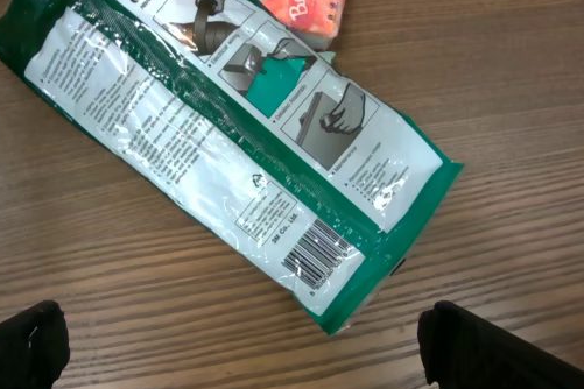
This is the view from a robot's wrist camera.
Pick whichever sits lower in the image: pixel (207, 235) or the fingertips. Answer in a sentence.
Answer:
In the image, the fingertips appear lower than pixel (207, 235).
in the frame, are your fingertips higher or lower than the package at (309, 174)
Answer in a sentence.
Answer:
The fingertips are lower in the frame.
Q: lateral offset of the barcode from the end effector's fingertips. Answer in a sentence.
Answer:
The lateral move that lines the hand up with the barcode is 4.1 cm to the right.
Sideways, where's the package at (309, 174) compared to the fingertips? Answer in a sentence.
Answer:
Compared with the fingertips, the package at (309, 174) sits off to the side by 3.6 cm to the right.
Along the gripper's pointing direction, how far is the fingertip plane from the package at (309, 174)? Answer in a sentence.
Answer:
Ignoring sideways offset, the package at (309, 174) is ahead of the fingertips along the tool axis by 13.5 cm.
